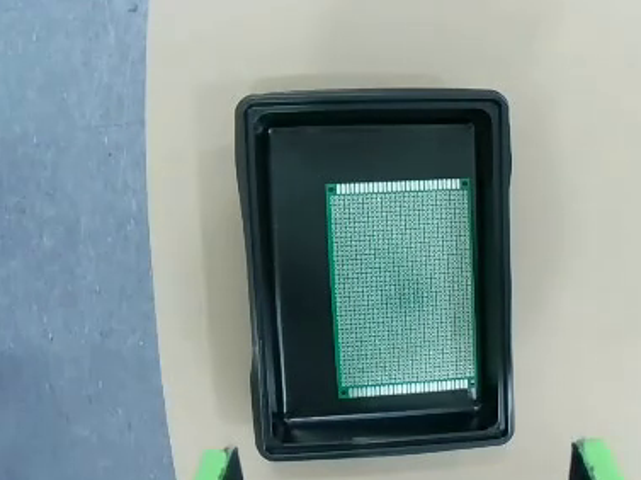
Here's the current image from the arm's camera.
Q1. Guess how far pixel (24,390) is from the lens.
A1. 1.231 meters

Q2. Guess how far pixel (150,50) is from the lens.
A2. 0.334 meters

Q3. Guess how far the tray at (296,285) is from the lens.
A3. 0.335 meters

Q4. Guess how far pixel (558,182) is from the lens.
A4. 0.334 meters

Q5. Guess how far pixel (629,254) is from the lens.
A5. 0.335 meters

